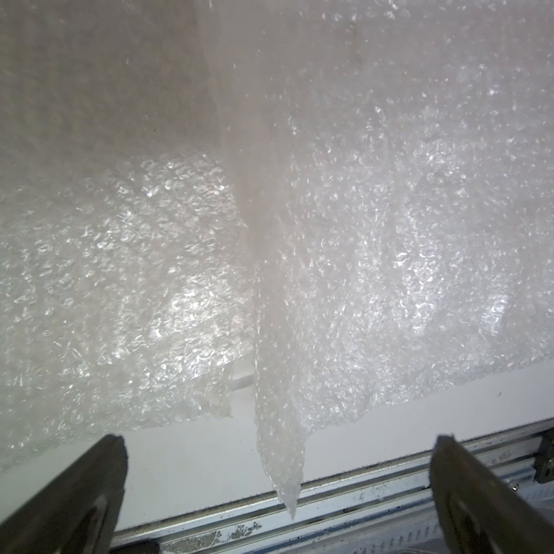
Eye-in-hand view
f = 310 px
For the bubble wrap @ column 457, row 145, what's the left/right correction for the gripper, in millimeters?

120 mm right

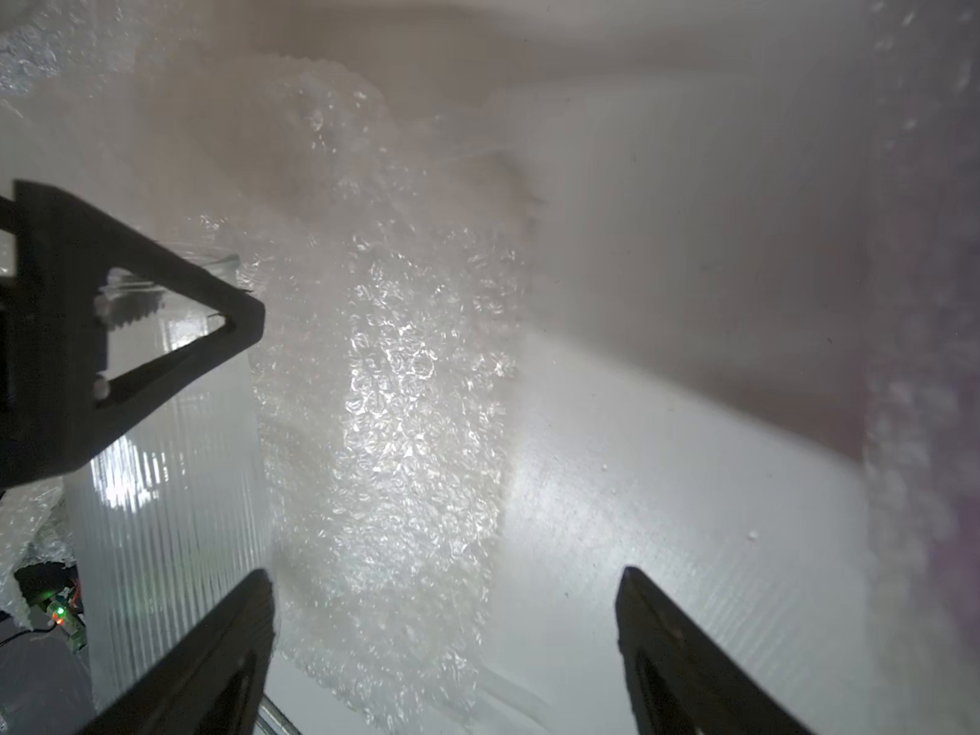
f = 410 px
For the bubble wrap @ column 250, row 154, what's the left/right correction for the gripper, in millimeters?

92 mm left

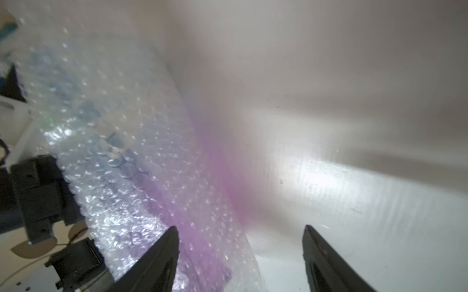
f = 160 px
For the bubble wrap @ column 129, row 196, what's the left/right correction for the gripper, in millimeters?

88 mm left

